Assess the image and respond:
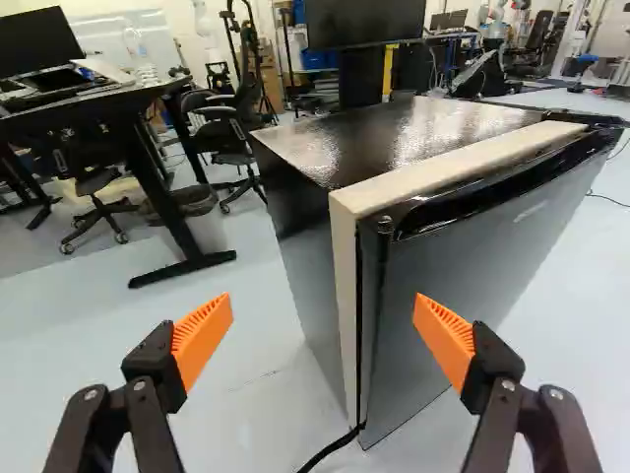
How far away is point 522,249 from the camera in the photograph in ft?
1.186

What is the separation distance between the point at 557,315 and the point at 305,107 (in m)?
4.486

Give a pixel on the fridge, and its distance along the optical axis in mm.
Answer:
(423, 138), 343 mm

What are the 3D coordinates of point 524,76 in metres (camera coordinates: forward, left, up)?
(5.377, -4.716, 4.033)

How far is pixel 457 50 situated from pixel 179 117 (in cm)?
601.2

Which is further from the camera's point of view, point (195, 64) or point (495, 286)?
point (195, 64)

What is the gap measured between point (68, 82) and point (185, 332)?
2.262m

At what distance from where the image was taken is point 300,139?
38.7cm

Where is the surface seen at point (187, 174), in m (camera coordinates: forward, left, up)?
(2.571, 1.504, 0.792)

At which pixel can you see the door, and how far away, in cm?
(463, 286), 31.8 cm

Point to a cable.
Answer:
(332, 448)

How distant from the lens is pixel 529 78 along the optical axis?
5.300 metres

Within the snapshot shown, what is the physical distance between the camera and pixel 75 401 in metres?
0.093

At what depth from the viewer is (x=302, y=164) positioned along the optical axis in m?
0.308

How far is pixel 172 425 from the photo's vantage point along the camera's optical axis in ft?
2.530

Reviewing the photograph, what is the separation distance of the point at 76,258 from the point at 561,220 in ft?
7.894

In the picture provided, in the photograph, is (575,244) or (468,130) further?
(575,244)

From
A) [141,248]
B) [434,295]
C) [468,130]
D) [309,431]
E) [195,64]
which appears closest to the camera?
[434,295]

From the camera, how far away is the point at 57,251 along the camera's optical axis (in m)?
1.661

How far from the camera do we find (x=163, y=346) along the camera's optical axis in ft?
0.391
